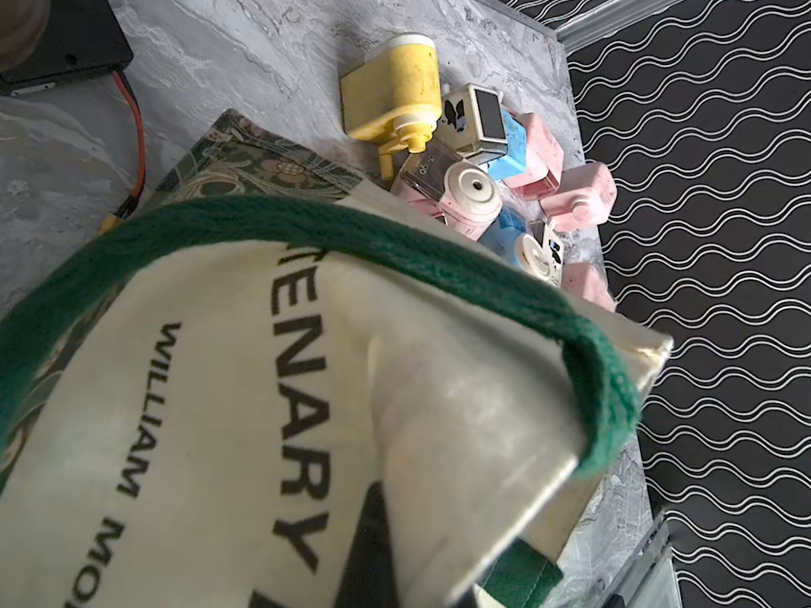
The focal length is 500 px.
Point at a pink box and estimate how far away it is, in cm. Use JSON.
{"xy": [580, 205], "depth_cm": 64.2}
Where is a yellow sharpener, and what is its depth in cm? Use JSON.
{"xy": [390, 96], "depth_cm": 40.5}
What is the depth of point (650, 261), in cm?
80.3
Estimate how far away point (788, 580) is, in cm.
68.4
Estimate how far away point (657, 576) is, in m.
0.74
